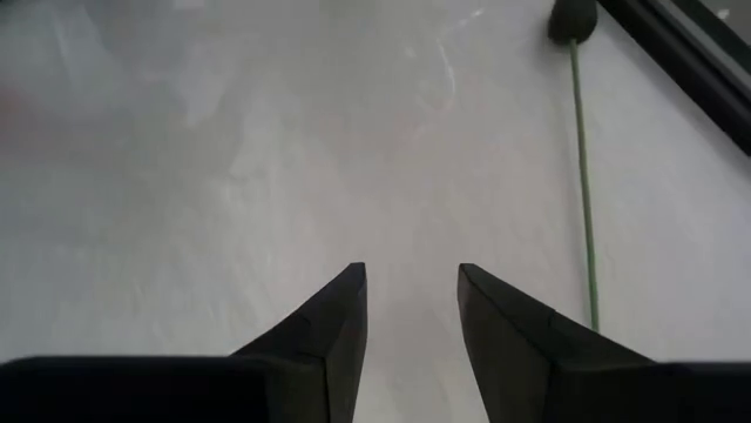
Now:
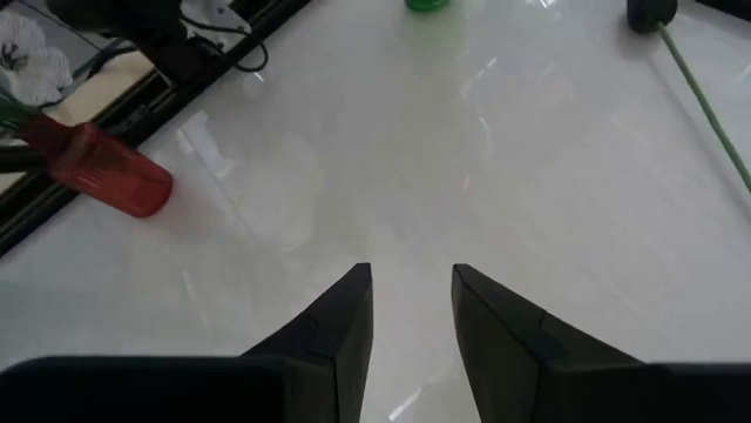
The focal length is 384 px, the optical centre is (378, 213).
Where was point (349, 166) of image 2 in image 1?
[219, 110]
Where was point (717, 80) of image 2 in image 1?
[603, 118]
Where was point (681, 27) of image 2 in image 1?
[594, 50]
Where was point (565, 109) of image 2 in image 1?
[455, 107]
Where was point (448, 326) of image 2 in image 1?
[270, 307]
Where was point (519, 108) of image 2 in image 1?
[412, 93]
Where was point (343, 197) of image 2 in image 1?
[203, 145]
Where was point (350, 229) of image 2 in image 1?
[201, 182]
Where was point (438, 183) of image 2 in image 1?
[305, 155]
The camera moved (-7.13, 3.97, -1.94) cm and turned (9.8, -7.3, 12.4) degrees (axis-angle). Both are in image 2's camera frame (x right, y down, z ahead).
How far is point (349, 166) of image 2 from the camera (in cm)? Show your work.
Match in image 1: (219, 110)
Lens distortion: small
Without the rotation = (219, 110) rotated by (-9.8, 7.3, -12.4) degrees = (266, 209)
Disparity in x = 266 - 349 = -83 px
Pixels from centre = 266 - 378 = -112 px
Depth = (focal length * move right - pixels from centre * move ahead) / disparity = (384 * (-7.13) - (-112) * (-1.94)) / (-83) = (-2737.92 - 217.28) / (-83) = -2955.2 / (-83) = 35.6 cm
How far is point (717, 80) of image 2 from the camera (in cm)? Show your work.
Match in image 1: (603, 118)
Lens distortion: small
Without the rotation = (603, 118) rotated by (-9.8, 7.3, -12.4) degrees = (643, 127)
Disparity in x = 643 - 717 = -74 px
Pixels from centre = 643 - 378 = 265 px
Depth = (focal length * move right - pixels from centre * move ahead) / disparity = (384 * (-7.13) - 265 * (-1.94)) / (-74) = (-2737.92 - (-514.1)) / (-74) = -2223.82 / (-74) = 30.1 cm
